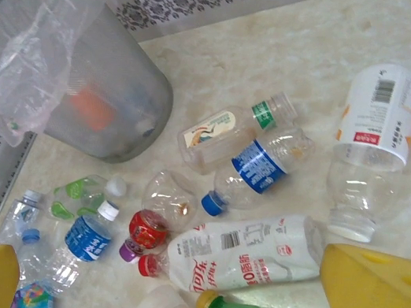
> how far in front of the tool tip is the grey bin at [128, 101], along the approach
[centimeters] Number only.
40.2
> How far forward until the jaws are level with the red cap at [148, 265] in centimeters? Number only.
23.6
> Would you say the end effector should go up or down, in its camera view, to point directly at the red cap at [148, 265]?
down
